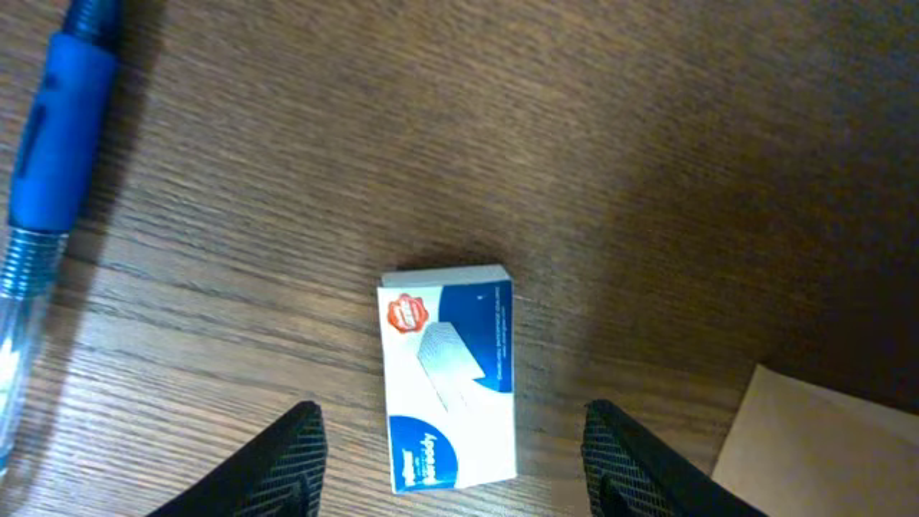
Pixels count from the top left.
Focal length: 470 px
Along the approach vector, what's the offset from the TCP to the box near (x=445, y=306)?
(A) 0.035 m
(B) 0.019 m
(B)
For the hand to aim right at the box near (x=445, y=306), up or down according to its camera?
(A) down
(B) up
(B)
